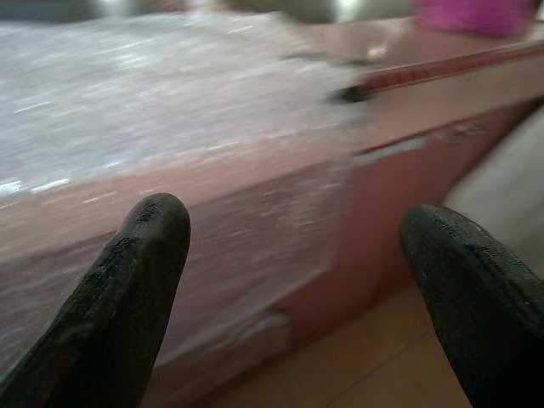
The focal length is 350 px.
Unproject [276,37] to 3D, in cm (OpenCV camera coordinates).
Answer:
(0.2, -16.9, 34.2)

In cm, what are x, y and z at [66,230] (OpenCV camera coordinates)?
(-12.6, 1.6, 20.4)

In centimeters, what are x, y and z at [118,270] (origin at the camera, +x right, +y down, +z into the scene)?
(-3.0, 1.3, 6.5)

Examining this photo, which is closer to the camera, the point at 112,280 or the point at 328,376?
the point at 112,280

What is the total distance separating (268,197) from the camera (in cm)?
30.2

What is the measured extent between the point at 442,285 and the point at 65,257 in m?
0.225

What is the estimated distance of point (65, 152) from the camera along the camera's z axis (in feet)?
0.667

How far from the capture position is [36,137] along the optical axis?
0.206 meters

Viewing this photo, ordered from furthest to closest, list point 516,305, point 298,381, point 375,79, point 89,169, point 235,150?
point 298,381, point 375,79, point 235,150, point 89,169, point 516,305

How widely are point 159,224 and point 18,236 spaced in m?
0.160

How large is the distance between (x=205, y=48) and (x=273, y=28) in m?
0.100

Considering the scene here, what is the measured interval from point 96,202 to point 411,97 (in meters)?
0.298

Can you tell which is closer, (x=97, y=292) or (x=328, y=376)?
(x=97, y=292)

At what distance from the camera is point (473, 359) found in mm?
70

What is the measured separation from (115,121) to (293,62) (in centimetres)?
15.9

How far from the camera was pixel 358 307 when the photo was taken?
0.863 meters

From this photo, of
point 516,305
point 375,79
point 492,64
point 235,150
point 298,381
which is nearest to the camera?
point 516,305

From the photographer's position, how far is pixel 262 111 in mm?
249

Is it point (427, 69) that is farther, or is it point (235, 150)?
point (427, 69)

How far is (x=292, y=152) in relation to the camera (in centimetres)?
26.5

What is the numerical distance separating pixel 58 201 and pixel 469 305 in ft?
0.665

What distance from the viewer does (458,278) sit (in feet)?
0.244

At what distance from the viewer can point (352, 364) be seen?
85.5 cm
